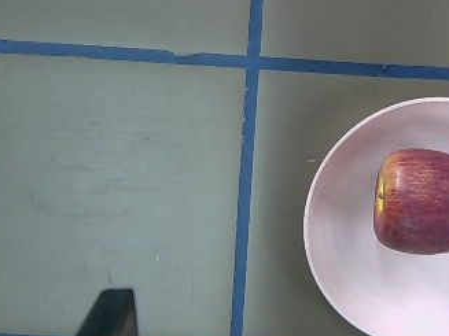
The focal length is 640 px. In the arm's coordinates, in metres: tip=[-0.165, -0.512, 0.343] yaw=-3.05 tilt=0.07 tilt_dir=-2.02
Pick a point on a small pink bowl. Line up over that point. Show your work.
Small pink bowl: pixel (409, 301)
Spot straight below the gripper: (290, 135)
Gap right in the image ≈ 0.092 m
Gap up in the image ≈ -0.134 m
Image right, in the arm's axes = (cos(yaw), sin(yaw)) = (cos(-3.05), sin(-3.05)) = (-0.996, -0.091)
Image up, in the arm's axes = (-sin(yaw), cos(yaw)) = (0.091, -0.996)
Move = gap right × image right + gap up × image up = 0.092 × (-0.996, -0.091) + (-0.134) × (0.091, -0.996) = (-0.104, 0.125) m
New position = tip + move = (-0.165, -0.512) + (-0.104, 0.125) = (-0.269, -0.387) m
Distance to move = √((-0.104)² + 0.125²) = 0.163 m
Lined up before the move (within 0.02 m)? 0.163 ≥ 0.02, so no
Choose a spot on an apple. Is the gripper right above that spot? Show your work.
Apple: pixel (427, 195)
Spot straight below the gripper: (290, 135)
Gap right in the image ≈ 0.087 m
Gap up in the image ≈ -0.032 m
Image right, in the arm's axes = (cos(yaw), sin(yaw)) = (cos(-3.05), sin(-3.05)) = (-0.996, -0.091)
Image up, in the arm's axes = (-sin(yaw), cos(yaw)) = (0.091, -0.996)
Move = gap right × image right + gap up × image up = 0.087 × (-0.996, -0.091) + (-0.032) × (0.091, -0.996) = (-0.090, 0.024) m
New position = tip + move = (-0.165, -0.512) + (-0.090, 0.024) = (-0.255, -0.488) m
Distance to move = √((-0.090)² + 0.024²) = 0.093 m
Lined up (within 0.02 m)? 0.093 ≥ 0.02, so no
